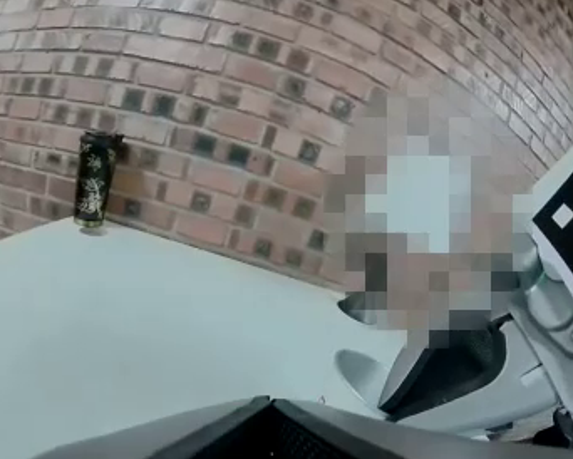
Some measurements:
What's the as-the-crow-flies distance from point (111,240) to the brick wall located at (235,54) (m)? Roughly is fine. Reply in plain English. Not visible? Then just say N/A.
Close to 0.48 m.
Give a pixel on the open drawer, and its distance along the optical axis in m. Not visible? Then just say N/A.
N/A
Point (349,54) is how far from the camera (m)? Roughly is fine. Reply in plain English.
0.54 m, roughly.
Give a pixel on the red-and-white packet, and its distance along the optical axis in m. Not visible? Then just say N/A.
N/A
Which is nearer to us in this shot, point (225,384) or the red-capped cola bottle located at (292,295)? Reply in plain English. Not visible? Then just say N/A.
N/A
